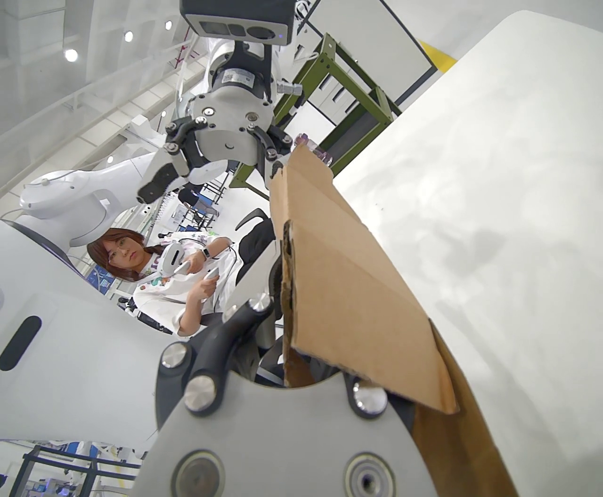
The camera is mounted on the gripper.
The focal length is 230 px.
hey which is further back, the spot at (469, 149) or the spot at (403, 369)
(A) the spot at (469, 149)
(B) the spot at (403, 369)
(A) the spot at (469, 149)

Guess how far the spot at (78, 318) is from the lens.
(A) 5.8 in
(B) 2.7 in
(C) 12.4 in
(C) 12.4 in

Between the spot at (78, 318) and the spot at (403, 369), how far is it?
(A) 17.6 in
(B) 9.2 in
(A) 17.6 in

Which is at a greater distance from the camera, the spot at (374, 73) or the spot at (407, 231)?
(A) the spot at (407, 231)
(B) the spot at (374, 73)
(B) the spot at (374, 73)

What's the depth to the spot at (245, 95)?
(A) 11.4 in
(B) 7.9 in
(B) 7.9 in

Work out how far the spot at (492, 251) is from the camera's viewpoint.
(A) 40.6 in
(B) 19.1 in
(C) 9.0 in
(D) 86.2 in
(C) 9.0 in

